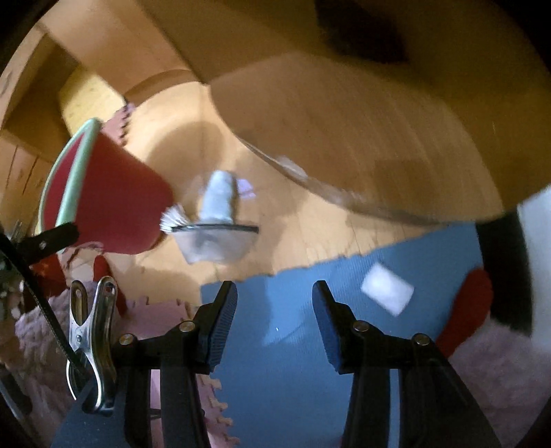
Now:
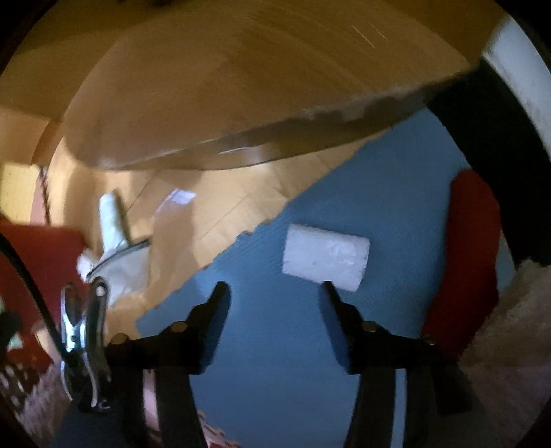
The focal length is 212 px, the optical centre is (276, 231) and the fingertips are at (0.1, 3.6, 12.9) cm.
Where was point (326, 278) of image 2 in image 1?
[385, 302]
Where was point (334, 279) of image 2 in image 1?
[388, 304]
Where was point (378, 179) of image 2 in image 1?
[430, 255]
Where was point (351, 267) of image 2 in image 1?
[400, 301]
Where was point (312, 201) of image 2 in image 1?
[390, 253]
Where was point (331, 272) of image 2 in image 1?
[388, 299]
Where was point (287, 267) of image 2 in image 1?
[365, 287]
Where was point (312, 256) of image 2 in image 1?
[381, 285]
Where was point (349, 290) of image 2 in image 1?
[392, 314]
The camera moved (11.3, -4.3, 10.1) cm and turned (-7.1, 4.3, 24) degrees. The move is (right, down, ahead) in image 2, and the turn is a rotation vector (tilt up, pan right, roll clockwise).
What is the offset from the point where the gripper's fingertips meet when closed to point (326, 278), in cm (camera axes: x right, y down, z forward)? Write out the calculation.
Same point in image 1: (385, 302)
Lens distortion: too large to triangulate
Depth by eye ≈ 18.4 cm
Right of the camera ≈ 4.5 cm
Down from the camera ≈ 4.2 cm
From the fingertips = (right, down, depth) − fingertips = (4.5, 4.2, 18.4) − (0.1, 3.6, 12.9) = (4.4, 0.6, 5.5) cm
Between the fingers? no
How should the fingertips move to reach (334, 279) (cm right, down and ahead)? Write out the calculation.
Same point in image 1: (388, 304)
Lens distortion: large, but it has little effect on this depth
With the camera's turn undone = (388, 304) rotated by (7.1, -4.3, -24) degrees = (380, 229)
Shift in y = 229 − 279 = -50 px
Pixels from centre = 229 − 231 = -2 px
Depth = (focal length × move down − pixels from centre × move ahead) ÷ shift = (212 × (-4.3) − (-2) × 10.1) ÷ (-50) = (-911.6 − (-20.2)) ÷ (-50) = -891.4 ÷ (-50) = 17.8 cm
Right of the camera ≈ 5.0 cm
Down from the camera ≈ 4.2 cm
From the fingertips = (right, down, depth) − fingertips = (5.0, 4.2, 17.8) − (0.1, 3.6, 12.9) = (4.9, 0.6, 4.9) cm
Between the fingers? no
